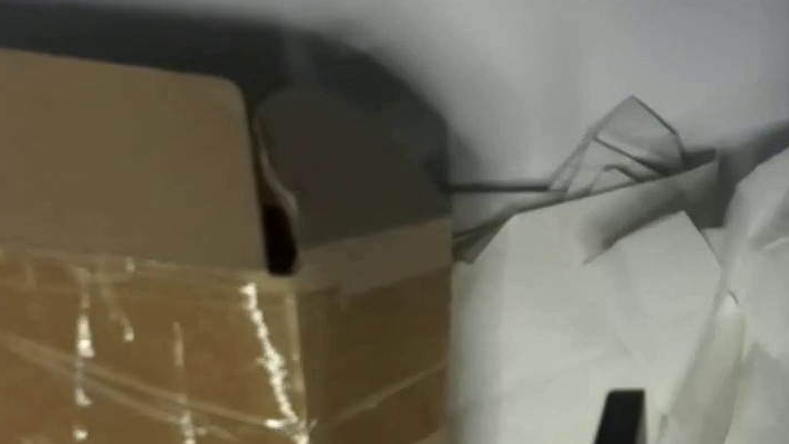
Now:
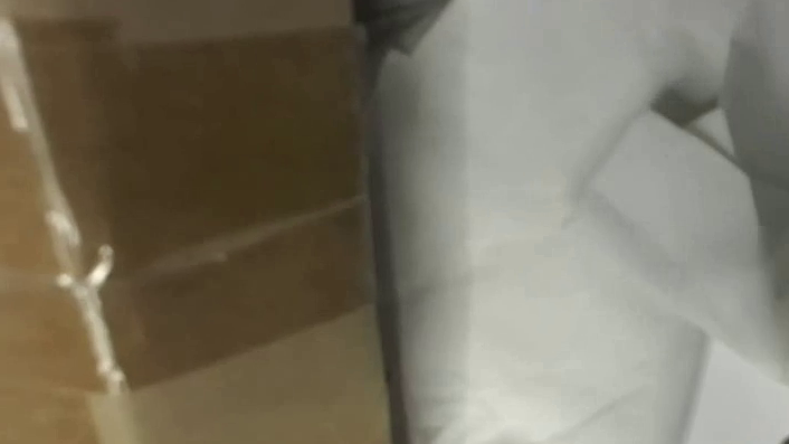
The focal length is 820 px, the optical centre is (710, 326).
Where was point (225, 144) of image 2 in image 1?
[382, 340]
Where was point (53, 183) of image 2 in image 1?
[300, 375]
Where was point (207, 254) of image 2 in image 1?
[367, 404]
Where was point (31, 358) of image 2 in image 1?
out of view
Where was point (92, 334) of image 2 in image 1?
out of view
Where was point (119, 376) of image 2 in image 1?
out of view
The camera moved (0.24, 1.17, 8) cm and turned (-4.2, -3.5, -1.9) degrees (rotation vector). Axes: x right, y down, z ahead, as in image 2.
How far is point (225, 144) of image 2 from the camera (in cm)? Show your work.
In image 1: (382, 340)
Lens distortion: small
Without the rotation = (382, 340) rotated by (4.2, 3.5, 1.9) degrees = (439, 270)
Parallax in x = 439 - 225 = 214 px
Pixels from centre = 439 - 710 = -271 px
Depth = (focal length * move right - pixels from centre * move ahead) / parallax = (820 * 0.24 - (-271) * 8) / 214 = (196.8 - (-2168)) / 214 = 2364.8 / 214 = 11.1 cm
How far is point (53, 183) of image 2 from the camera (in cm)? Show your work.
In image 1: (300, 375)
Lens distortion: small
Without the rotation = (300, 375) rotated by (4.2, 3.5, 1.9) degrees = (361, 302)
Parallax in x = 361 - 53 = 308 px
Pixels from centre = 361 - 710 = -349 px
Depth = (focal length * move right - pixels from centre * move ahead) / parallax = (820 * 0.24 - (-349) * 8) / 308 = (196.8 - (-2792)) / 308 = 2988.8 / 308 = 9.7 cm
